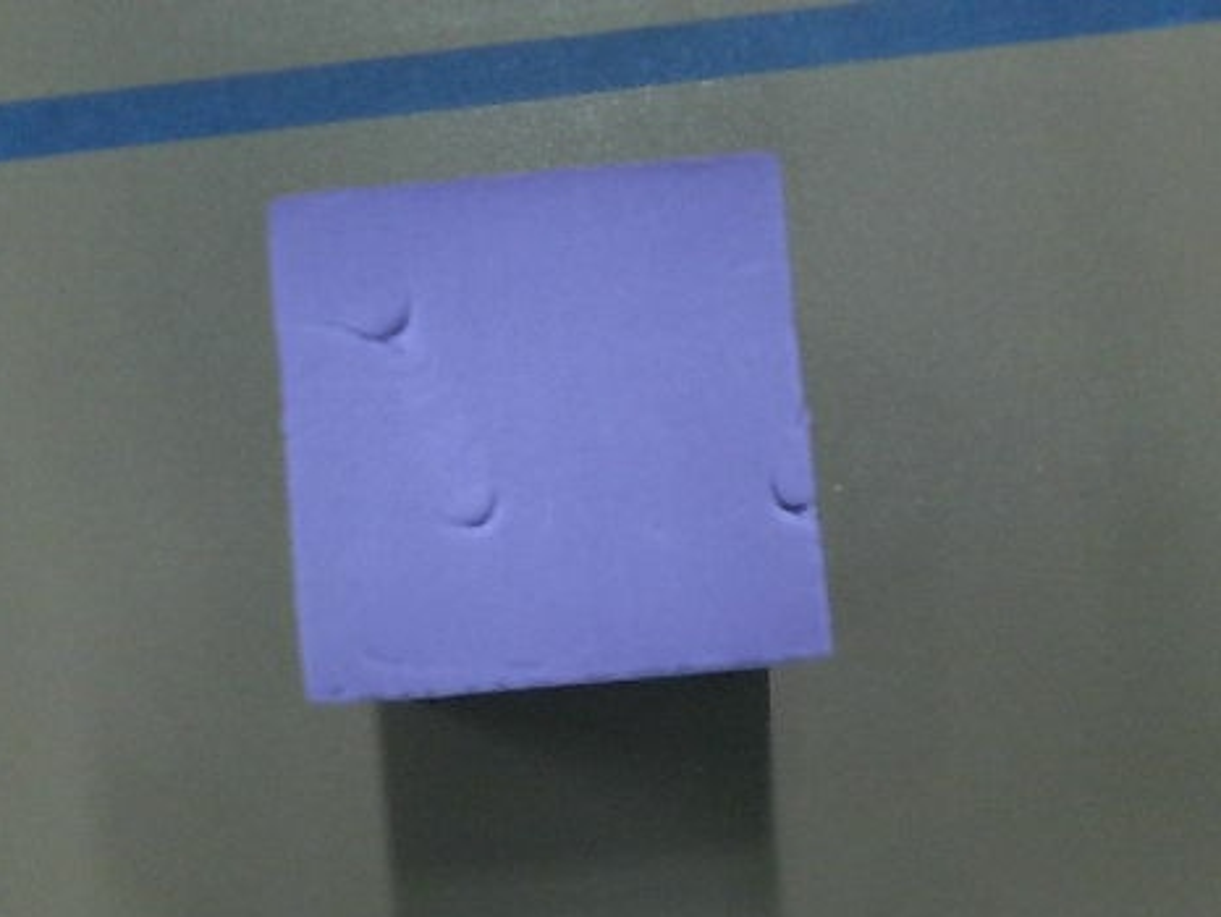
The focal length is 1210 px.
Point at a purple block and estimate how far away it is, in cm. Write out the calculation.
Position in the image: (548, 412)
Endpoints: (285, 452), (802, 406)
Apparent size = sqrt((802 - 285)**2 + (452 - 406)**2) = 519 px
Physical size ~ 6.0 cm
Depth = focal length * physical size / apparent size = 1210 * 6.0 / 519 = 14.0 cm
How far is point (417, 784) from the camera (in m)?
0.199
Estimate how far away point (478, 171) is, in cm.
20.4
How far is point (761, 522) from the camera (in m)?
0.139
